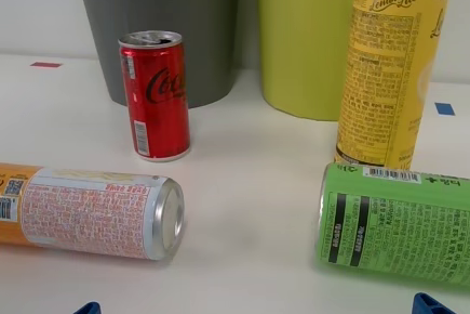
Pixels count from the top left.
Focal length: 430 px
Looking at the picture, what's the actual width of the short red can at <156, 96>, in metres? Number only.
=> 0.050
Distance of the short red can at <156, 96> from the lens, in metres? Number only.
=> 0.351
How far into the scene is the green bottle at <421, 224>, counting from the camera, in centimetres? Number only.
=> 23.1
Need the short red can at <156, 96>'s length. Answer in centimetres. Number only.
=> 11.0
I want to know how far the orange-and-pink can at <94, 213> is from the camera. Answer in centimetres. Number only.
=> 24.9
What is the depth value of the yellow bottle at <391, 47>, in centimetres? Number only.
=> 28.6
